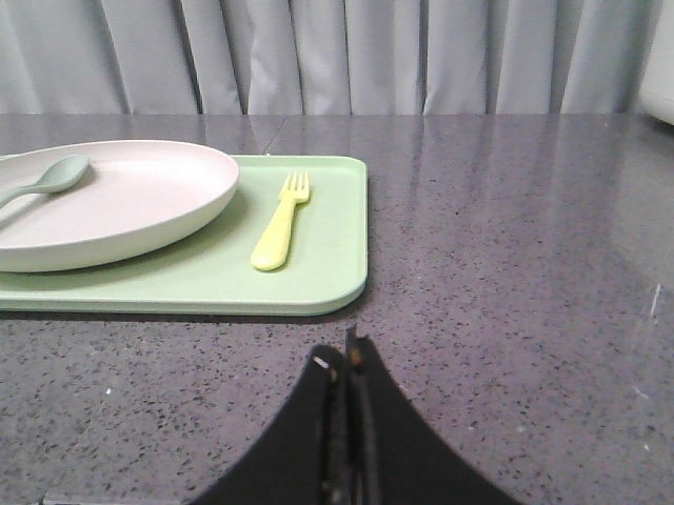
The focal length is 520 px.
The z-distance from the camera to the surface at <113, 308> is 28 cm.
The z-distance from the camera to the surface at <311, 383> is 9 cm.
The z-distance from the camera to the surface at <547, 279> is 31 cm.
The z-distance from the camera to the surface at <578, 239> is 36 cm.
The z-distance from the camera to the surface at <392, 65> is 70 cm.
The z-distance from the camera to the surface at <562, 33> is 67 cm.
